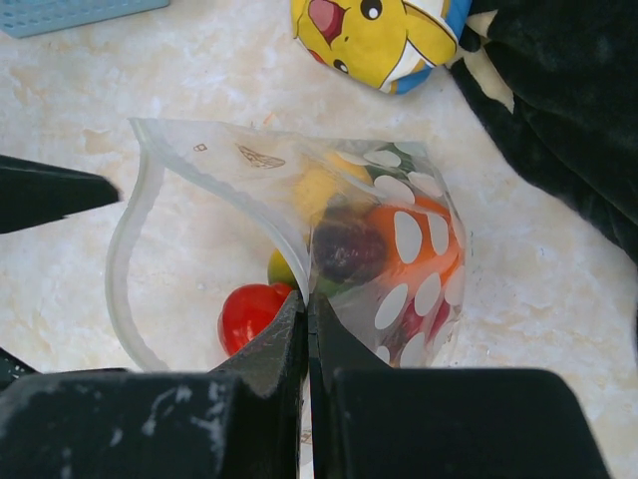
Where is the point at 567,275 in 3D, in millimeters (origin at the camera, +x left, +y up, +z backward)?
(-235, -31, -366)

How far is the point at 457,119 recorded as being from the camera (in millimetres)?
390

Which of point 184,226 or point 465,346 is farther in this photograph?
point 184,226

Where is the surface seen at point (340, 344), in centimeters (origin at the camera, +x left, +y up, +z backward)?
(-0.5, -2.4, -9.2)

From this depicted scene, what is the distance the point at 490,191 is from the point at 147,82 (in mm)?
382

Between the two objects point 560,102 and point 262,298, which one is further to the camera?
point 560,102

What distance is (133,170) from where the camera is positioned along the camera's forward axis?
41.9cm

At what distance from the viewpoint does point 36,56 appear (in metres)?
0.444

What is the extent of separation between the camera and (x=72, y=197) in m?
0.144

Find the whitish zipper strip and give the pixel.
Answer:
(117, 265)

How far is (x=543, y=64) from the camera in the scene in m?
0.317

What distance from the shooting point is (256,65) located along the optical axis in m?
0.417

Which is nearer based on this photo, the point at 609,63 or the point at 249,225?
the point at 609,63

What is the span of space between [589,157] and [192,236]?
1.196 feet

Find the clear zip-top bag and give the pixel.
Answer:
(414,264)

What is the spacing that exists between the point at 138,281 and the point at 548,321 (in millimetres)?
408

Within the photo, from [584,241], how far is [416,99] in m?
0.213

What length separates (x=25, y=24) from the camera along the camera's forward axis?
0.424 metres

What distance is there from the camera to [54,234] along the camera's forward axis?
42.1 cm
